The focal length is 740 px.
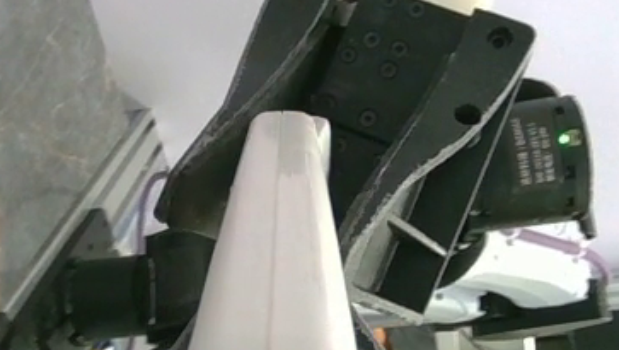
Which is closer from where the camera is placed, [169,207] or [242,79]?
[169,207]

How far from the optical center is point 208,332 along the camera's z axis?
8.0cm

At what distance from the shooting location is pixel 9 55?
53.7 cm

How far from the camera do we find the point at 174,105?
0.817 m

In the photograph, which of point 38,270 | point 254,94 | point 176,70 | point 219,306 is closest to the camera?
point 219,306

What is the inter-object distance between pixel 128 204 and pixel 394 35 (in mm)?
519

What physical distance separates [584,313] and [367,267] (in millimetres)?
403

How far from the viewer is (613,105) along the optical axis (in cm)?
78.7

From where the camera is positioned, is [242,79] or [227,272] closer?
[227,272]

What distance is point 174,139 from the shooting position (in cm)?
84.1

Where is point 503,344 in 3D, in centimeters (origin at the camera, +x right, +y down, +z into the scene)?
(27.7, 24.3, 104.7)

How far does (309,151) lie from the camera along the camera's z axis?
14.2cm

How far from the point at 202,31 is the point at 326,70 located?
546 mm

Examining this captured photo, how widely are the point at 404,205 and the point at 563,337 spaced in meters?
0.899

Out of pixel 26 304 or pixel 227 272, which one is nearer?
pixel 227 272

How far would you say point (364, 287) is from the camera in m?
0.216

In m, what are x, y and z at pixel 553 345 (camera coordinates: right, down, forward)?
(0.346, 0.243, 1.040)

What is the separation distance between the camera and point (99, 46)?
712 mm

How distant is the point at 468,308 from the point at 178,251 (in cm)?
22.7

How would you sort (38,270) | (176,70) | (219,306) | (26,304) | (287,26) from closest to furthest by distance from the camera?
1. (219,306)
2. (287,26)
3. (26,304)
4. (38,270)
5. (176,70)

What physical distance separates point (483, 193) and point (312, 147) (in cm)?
18.4

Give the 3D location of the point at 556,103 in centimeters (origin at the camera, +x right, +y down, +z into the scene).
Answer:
(10.7, -3.1, 32.3)

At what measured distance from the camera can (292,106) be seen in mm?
236
